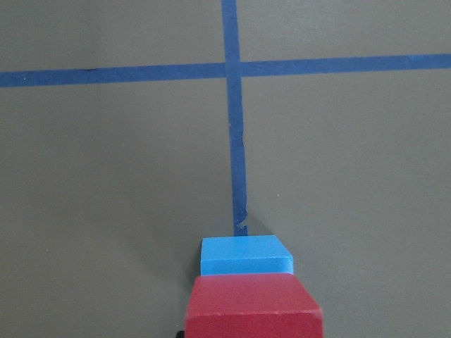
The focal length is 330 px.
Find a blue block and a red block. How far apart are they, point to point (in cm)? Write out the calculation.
Blue block: at (266, 262), depth: about 17.1 cm
Red block: at (262, 305), depth: about 13.2 cm
Offset across the image: about 0.9 cm
Depth offset = 17.1 - 13.2 = 3.9 cm
Straight-line distance = sqrt(offset across the image^2 + depth offset^2) = sqrt(0.9^2 + 3.9^2) = 4.0 cm
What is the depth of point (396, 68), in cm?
22.3
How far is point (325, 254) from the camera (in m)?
0.23
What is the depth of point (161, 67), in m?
0.22
